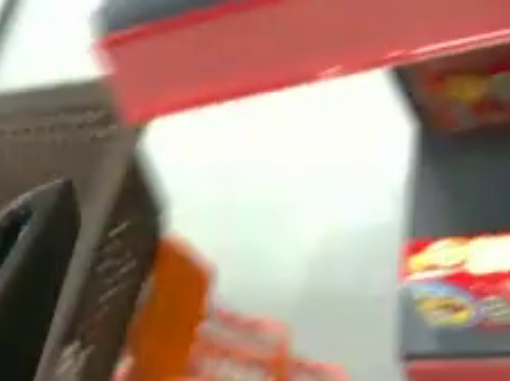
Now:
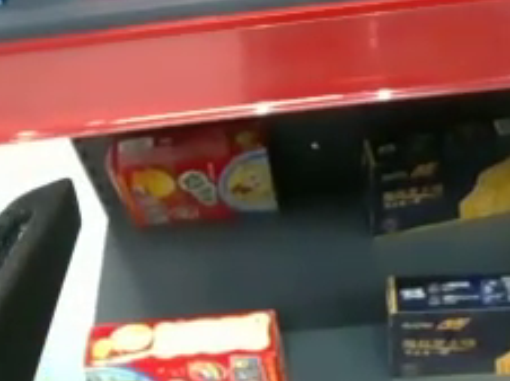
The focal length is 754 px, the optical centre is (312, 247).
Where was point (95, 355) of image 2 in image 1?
[410, 268]
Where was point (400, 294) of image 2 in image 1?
out of view
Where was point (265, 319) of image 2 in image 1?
out of view
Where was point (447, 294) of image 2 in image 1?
out of view
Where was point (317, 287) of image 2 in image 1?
out of view
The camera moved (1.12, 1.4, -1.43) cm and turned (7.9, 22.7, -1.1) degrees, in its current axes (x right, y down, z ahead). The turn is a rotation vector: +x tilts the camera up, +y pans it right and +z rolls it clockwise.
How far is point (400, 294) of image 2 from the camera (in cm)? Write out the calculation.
Match in image 1: out of view, so can't triangulate
Estimated depth ≈ 57.9 cm
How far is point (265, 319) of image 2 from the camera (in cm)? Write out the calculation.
Match in image 1: out of view, so can't triangulate
Estimated depth ≈ 57.9 cm
